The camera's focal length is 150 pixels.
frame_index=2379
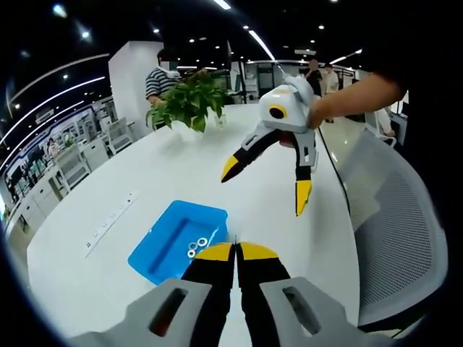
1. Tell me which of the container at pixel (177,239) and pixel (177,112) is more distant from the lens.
pixel (177,112)
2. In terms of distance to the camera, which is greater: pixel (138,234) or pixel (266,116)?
pixel (138,234)
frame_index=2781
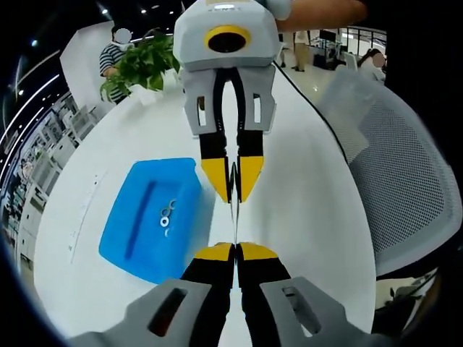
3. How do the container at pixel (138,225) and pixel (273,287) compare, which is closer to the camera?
pixel (273,287)
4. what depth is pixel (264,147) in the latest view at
27.9 cm
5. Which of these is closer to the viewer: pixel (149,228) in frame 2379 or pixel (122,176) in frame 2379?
pixel (149,228) in frame 2379
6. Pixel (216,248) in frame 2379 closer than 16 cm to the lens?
yep
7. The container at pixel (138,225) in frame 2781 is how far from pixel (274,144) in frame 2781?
28.3 cm
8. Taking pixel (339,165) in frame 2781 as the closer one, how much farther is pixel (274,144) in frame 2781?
5.4 cm
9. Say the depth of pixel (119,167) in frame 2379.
60.9 cm
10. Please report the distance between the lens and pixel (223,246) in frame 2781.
9.9 cm
